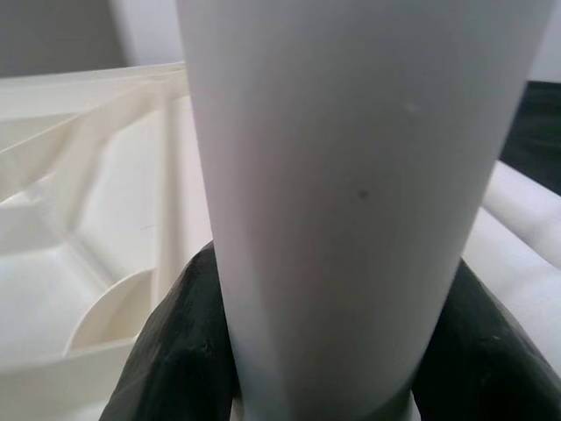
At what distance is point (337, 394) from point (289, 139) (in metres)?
0.04

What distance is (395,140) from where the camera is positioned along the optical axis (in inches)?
1.93

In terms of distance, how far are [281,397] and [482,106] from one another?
5.6 cm

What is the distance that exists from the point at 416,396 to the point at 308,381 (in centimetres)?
2.2

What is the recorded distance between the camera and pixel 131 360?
0.06 m

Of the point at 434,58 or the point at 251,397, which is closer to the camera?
the point at 434,58

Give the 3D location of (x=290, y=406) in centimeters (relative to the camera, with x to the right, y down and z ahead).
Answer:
(0.2, 3.4, 6.0)

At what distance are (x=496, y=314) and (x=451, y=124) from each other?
33 millimetres

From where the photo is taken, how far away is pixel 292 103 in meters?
0.05

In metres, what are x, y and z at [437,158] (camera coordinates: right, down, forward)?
(0.023, -0.007, 0.052)

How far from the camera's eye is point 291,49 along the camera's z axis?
0.04 metres

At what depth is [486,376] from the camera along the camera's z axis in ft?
0.18

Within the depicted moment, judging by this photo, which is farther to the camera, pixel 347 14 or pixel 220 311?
pixel 220 311

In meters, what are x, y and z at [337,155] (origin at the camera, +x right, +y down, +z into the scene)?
(0.008, -0.007, 0.050)

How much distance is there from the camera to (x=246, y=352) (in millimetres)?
60

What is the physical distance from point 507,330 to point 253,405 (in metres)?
0.05

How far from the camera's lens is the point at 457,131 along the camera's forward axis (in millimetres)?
51

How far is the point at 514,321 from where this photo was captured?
0.06 meters

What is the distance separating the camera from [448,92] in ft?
0.15
